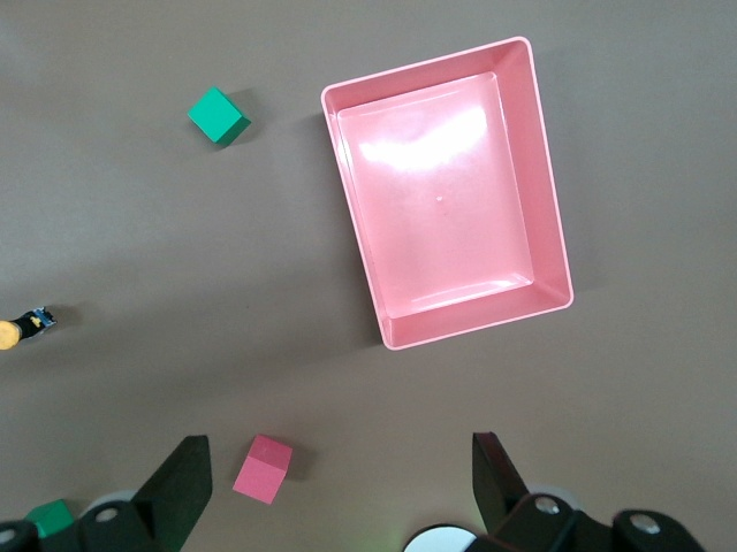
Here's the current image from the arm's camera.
estimated width of the pink plastic bin = 0.258 metres
the pink cube located at [261, 474] width (real) = 0.059 metres
foreground pick, the pink cube located at [261, 474] vs the green cube located at [219, 117] = the green cube
the green cube located at [219, 117] to the pink plastic bin located at [441, 143] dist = 0.288 metres
